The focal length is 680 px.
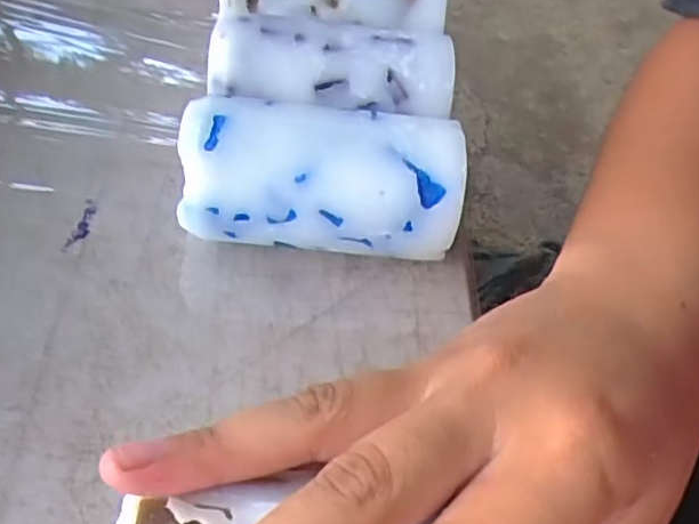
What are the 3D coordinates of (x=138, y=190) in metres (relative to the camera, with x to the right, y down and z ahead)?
(-0.082, -0.028, 0.265)

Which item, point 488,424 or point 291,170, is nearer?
point 488,424

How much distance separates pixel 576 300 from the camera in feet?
0.639

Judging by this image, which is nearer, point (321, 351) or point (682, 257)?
point (682, 257)

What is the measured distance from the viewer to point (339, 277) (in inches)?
9.84

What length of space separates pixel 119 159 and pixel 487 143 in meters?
1.163

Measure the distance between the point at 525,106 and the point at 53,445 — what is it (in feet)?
4.441

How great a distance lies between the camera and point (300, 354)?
9.05 inches

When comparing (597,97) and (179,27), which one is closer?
(179,27)

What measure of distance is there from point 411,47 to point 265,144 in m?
0.076

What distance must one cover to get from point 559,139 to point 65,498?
4.368 feet

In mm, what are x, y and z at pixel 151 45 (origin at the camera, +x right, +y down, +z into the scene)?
(-95, -104, 328)

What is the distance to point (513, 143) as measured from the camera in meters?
1.373

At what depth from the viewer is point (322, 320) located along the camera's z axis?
0.238 metres

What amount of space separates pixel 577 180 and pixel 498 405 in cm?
125.8

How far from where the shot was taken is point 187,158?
0.718 feet

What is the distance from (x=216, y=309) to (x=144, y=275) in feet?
0.095

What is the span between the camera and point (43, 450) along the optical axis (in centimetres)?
20.2

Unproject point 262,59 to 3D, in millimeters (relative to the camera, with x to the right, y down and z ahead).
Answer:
(-32, -73, 247)

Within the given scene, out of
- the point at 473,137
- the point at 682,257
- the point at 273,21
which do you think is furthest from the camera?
the point at 473,137

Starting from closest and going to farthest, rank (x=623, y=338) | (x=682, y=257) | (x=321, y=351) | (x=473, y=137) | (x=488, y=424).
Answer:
(x=488, y=424)
(x=623, y=338)
(x=682, y=257)
(x=321, y=351)
(x=473, y=137)

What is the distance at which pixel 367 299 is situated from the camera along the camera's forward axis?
0.246 m

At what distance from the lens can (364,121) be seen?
0.754 feet
